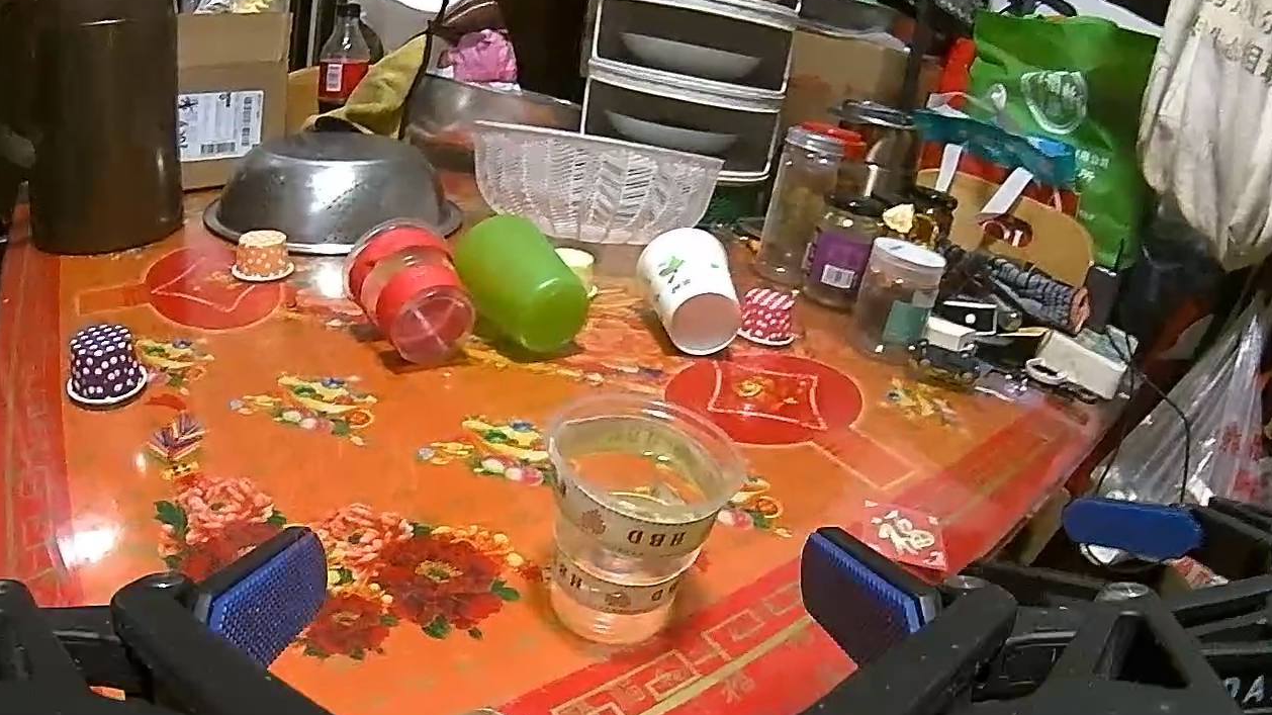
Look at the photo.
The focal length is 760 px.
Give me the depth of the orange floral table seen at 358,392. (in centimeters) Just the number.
43.2
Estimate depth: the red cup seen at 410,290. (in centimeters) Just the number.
43.8
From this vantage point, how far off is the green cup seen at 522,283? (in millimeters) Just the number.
477
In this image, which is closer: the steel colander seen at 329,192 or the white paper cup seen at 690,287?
white paper cup
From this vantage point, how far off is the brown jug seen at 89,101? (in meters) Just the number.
0.520
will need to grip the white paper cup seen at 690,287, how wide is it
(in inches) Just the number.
2.5
